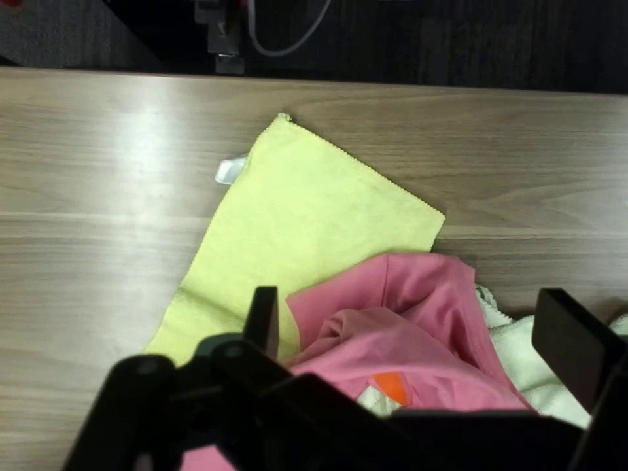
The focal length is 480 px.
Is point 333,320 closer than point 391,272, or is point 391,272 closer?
point 333,320

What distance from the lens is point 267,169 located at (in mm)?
360

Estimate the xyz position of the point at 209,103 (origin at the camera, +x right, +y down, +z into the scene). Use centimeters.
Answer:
(-7.9, -10.1, 36.6)

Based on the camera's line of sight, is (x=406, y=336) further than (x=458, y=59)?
No

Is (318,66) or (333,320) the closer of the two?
(333,320)

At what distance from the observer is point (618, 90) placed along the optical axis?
105.2 cm

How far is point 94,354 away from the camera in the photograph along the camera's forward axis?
1.254 feet

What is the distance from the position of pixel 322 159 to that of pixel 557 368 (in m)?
0.250

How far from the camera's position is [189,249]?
0.376m

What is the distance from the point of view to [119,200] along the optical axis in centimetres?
37.1

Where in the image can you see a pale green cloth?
(540,367)

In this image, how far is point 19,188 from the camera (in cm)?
36.8

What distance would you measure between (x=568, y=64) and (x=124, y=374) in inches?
46.70

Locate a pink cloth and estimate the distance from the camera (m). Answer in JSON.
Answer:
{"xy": [381, 346], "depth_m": 0.280}

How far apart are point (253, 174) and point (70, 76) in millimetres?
156

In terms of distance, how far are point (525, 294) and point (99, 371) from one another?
34.7cm

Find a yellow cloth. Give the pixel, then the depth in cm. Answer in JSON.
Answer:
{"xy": [316, 210], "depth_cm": 36.6}

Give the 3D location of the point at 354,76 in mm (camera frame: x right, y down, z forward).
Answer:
(89, -348, 1047)

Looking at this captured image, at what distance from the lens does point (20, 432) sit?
0.386 meters

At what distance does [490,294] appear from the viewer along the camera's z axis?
1.238 ft
